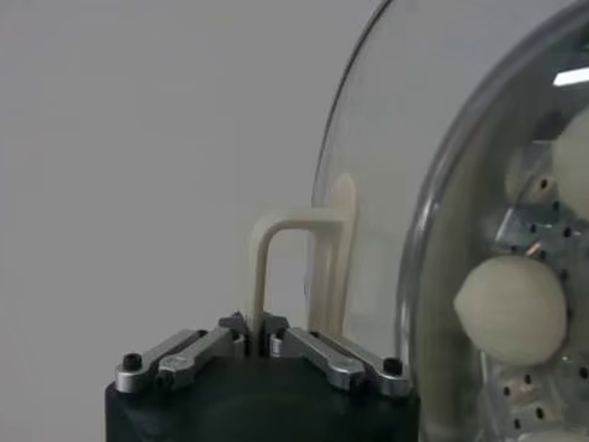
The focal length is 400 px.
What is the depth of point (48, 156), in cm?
51.4
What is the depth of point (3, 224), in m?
0.52
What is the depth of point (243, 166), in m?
0.51
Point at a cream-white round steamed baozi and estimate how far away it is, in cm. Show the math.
Location: (510, 308)
Endpoints: (510, 256), (510, 364)
Size in the image = 364 - 256 = 108 px
Actual size ≈ 7.5 cm
Depth = focal length · actual size / size in the image = 400 · 7.5 / 108 = 27.8 cm
